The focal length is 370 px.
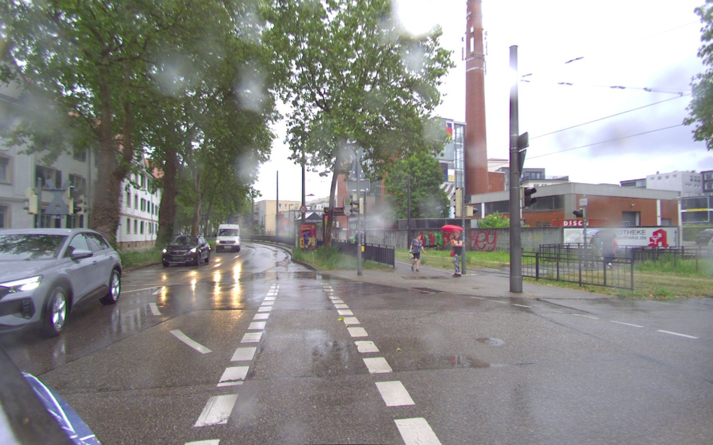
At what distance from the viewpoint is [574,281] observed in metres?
11.4

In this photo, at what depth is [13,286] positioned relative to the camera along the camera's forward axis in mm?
4972

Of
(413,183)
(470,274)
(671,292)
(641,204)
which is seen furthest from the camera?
(413,183)

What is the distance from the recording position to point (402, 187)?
5001 cm

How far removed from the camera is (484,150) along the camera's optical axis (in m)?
57.0

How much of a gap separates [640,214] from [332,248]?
26793mm

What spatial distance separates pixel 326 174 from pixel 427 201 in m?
28.5

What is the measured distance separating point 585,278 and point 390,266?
303 inches

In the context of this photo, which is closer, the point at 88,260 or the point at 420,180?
the point at 88,260

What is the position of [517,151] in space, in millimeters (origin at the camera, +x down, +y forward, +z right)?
(-1862, 10194, 4582)

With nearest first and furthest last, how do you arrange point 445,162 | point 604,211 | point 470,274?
point 470,274, point 604,211, point 445,162

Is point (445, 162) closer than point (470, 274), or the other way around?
point (470, 274)

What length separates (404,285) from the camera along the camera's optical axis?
37.8ft

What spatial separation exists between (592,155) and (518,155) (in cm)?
1070

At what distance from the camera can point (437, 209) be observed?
52273mm

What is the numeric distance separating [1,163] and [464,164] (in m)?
53.2

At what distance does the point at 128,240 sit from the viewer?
42.0 meters

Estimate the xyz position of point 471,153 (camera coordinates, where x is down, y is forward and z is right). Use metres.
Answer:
(-10.22, 57.20, 18.67)

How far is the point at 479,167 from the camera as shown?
5670 cm

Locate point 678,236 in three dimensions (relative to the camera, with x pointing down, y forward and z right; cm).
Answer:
(84, 2089, 1845)

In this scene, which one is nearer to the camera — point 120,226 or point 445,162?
point 120,226

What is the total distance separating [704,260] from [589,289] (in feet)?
36.1

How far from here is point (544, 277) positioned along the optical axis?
1325cm
